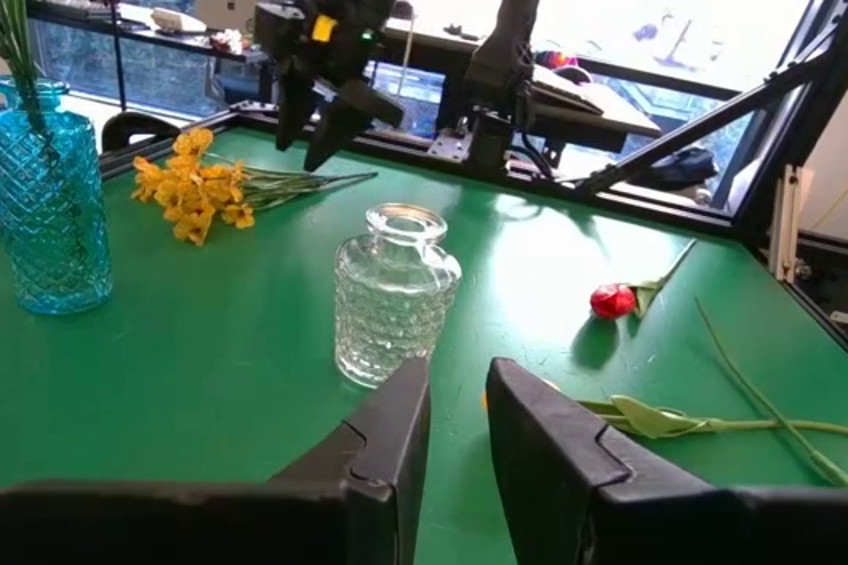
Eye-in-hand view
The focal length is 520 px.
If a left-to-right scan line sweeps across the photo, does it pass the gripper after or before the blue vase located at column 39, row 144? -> after
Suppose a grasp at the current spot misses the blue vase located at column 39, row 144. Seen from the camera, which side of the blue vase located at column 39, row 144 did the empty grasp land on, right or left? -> right
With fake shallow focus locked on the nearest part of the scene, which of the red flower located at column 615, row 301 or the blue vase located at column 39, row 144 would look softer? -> the red flower
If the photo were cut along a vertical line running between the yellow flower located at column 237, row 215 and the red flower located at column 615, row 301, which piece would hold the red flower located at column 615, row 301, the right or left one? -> right
